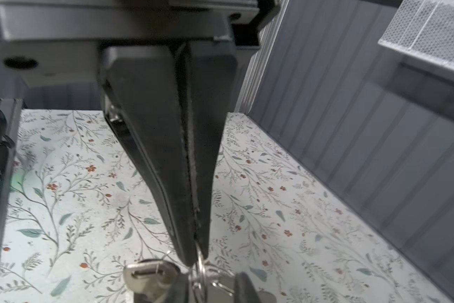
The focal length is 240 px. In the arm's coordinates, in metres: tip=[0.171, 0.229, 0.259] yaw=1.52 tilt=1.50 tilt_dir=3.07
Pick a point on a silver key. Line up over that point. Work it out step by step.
Silver key: pixel (148, 274)
Where the gripper would land: (209, 285)
Gap right in the image: about -0.025 m
Gap up in the image: about 0.010 m
Image right, in the arm's axes = (cos(yaw), sin(yaw)) = (cos(1.52), sin(1.52)) = (0.051, 0.999)
Image up, in the arm's axes = (-sin(yaw), cos(yaw)) = (-0.999, 0.051)
Move = gap right * image right + gap up * image up = -0.025 * (0.051, 0.999) + 0.010 * (-0.999, 0.051) = (-0.011, -0.024) m
New position = tip + move = (0.171, 0.229) + (-0.011, -0.024) = (0.160, 0.205) m
Length of the move = sqrt((-0.011)^2 + (-0.024)^2) = 0.026 m
Lined up already (within 0.02 m)? 0.026 >= 0.02, so no
